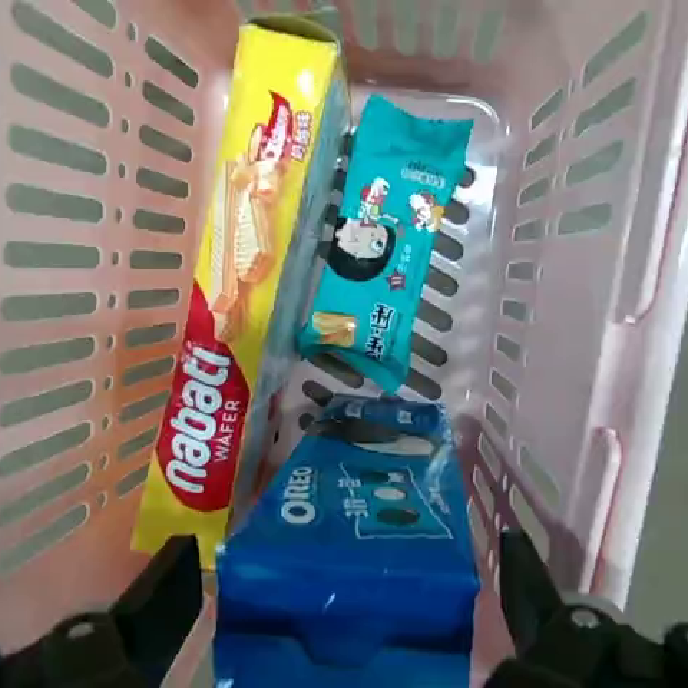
Query: Q: lateral offset of the pink basket at (642,258) from the end effector's fingertips.
A) left by 7.2 centimetres B) right by 7.2 centimetres
Result: B
Query: How far ahead, along the approach direction, is the teal packet at (386,242) from the gripper fingers?
A) 4.7 centimetres B) 10.1 centimetres C) 21.8 centimetres
Result: B
Query: Q: how far are the fingertips from the blue snack packet at (356,553)?
A) 12.5 centimetres B) 25.7 centimetres C) 6.1 centimetres D) 3.0 centimetres
Result: D
Query: Needed: the hand-frame displacement taking the fingertips to the red logo at (205,416).
A) right by 5.5 centimetres, up by 2.5 centimetres and forward by 4.5 centimetres B) left by 5.5 centimetres, down by 2.5 centimetres and forward by 4.5 centimetres C) right by 5.5 centimetres, down by 2.5 centimetres and forward by 4.5 centimetres D) left by 5.5 centimetres, up by 2.5 centimetres and forward by 4.5 centimetres
Result: D
Query: In the picture from the camera on the wrist, what's the up/down difference between the teal packet at (386,242) and the gripper's direction line?
A) down by 8.9 centimetres B) up by 8.9 centimetres
Result: B
